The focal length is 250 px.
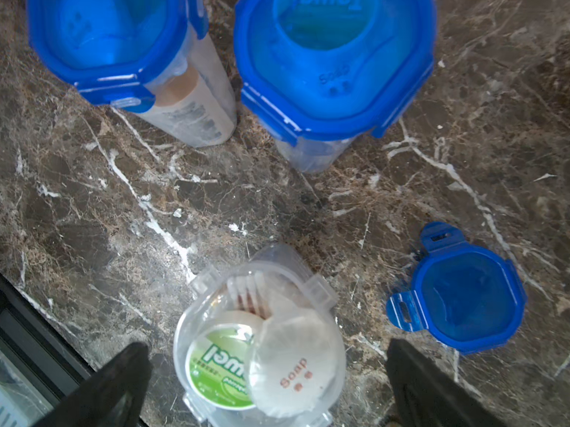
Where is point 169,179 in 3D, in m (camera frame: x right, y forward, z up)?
(-0.126, 0.260, 0.035)

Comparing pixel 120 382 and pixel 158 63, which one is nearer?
pixel 120 382

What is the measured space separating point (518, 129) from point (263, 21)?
0.875 feet

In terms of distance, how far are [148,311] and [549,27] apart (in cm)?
47.2

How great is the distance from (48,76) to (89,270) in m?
0.21

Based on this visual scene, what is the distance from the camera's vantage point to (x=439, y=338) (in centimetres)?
23.1

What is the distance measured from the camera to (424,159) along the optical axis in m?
0.25

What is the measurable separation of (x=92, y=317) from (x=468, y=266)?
387mm

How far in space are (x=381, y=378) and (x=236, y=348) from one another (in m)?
0.21

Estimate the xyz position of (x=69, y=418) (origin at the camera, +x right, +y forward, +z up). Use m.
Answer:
(-0.053, 0.056, -0.047)

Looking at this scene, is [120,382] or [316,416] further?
[316,416]

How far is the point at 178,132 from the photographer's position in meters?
0.20

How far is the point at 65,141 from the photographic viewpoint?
26.4 cm

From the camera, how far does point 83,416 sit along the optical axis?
60 millimetres

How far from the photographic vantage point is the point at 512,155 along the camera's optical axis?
249mm

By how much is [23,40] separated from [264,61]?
35.8 cm

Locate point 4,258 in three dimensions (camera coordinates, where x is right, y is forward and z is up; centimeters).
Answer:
(-33.1, 26.7, -4.9)

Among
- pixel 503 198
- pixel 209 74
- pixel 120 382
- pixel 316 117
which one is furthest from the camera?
pixel 503 198

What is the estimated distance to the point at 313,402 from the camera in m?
0.11

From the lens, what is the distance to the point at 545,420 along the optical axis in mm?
247

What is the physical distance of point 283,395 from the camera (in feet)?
0.35

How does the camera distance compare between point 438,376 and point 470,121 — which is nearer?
point 438,376

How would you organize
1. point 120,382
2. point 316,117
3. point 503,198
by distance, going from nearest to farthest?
point 120,382 → point 316,117 → point 503,198
